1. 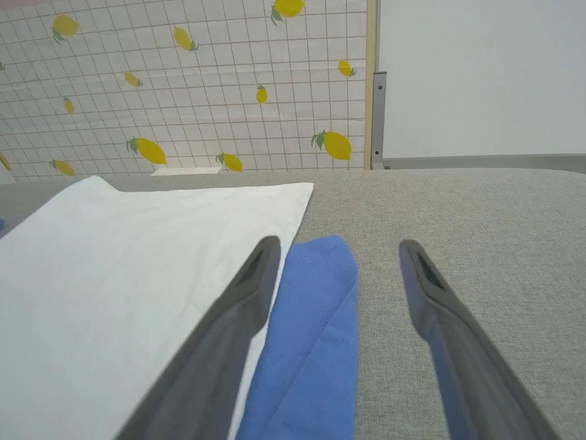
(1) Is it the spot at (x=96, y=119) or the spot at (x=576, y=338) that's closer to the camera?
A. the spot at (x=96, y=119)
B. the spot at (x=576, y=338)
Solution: B.
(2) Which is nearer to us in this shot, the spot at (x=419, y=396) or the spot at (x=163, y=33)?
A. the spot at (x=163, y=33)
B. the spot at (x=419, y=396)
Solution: B.
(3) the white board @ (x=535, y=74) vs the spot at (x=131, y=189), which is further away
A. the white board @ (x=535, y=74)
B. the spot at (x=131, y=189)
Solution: A.
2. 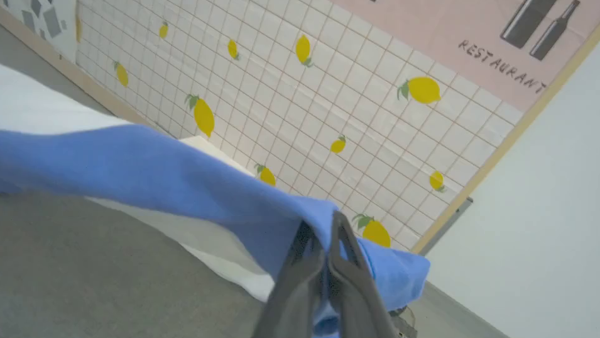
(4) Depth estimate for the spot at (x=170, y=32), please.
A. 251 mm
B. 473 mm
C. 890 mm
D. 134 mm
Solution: C.
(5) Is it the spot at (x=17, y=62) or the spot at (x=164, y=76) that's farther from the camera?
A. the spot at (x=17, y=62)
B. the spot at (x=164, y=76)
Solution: A.
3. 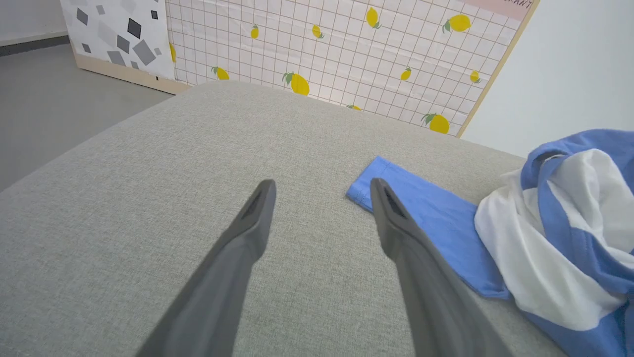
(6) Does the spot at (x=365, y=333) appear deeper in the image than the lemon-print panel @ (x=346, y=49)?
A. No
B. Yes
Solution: A.
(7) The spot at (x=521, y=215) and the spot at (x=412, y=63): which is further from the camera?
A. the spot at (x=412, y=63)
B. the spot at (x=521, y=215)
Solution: A.
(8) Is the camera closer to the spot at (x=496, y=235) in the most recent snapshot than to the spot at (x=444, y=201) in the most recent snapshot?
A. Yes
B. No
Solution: A.
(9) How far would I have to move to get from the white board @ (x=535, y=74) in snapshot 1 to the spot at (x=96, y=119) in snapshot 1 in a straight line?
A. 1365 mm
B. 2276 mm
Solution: A.
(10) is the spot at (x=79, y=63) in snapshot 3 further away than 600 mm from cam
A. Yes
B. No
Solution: A.
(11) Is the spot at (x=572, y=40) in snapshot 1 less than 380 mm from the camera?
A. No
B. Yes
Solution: A.
